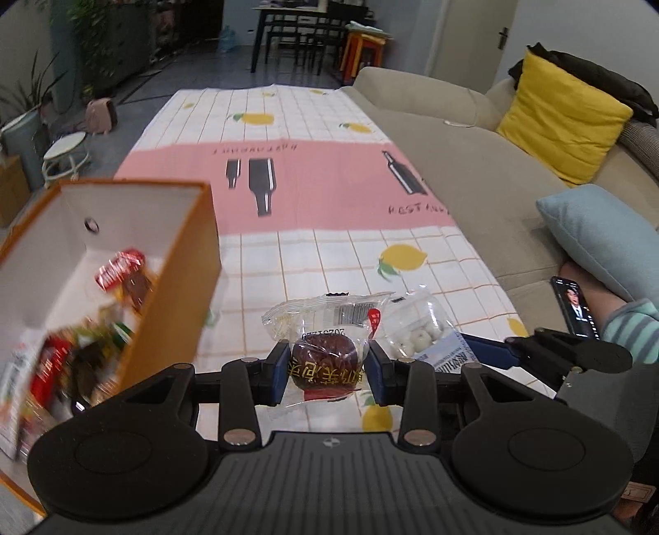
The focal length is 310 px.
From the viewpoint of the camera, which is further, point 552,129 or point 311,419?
point 552,129

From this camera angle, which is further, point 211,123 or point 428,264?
point 211,123

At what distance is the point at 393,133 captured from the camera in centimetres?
70.8

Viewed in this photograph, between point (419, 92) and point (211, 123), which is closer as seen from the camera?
point (211, 123)

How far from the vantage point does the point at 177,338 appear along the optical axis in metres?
0.223

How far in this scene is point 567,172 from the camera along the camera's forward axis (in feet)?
2.398

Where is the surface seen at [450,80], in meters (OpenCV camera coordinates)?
(1.052, -1.746, 2.190)

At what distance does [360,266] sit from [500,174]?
1.750ft

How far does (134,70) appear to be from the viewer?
7.465ft

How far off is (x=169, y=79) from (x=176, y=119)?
8.753 feet

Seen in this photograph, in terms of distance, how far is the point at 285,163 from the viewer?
524 millimetres

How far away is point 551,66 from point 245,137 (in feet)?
3.294

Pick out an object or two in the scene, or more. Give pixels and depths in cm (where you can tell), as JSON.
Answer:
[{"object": "phone", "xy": [577, 308], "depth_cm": 38.8}, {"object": "hawthorn packet", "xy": [416, 338]}, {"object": "yellow cushion", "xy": [564, 119], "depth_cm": 68.4}, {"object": "blue cushion", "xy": [597, 235]}, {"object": "orange box", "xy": [181, 288], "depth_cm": 22.5}, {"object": "beige sofa", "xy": [454, 165], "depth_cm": 63.5}]

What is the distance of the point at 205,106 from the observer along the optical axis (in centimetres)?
70.2

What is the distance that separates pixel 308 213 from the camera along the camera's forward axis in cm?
43.5

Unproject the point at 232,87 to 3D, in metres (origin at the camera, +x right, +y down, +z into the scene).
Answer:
(-0.859, -1.629, 2.186)

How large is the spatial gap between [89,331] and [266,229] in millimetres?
258

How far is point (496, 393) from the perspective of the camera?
0.080 metres
